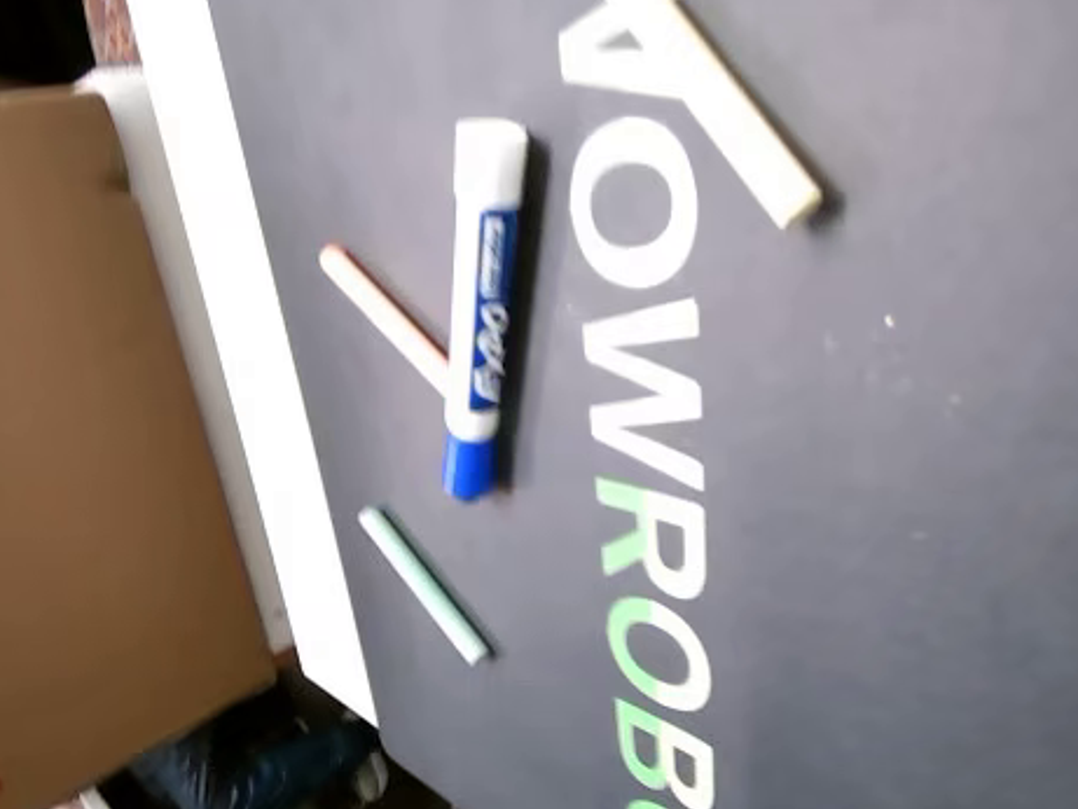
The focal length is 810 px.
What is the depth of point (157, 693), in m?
0.541
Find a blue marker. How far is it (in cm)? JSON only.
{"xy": [487, 141], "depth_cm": 20.8}
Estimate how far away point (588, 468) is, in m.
0.247
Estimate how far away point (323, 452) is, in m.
0.371
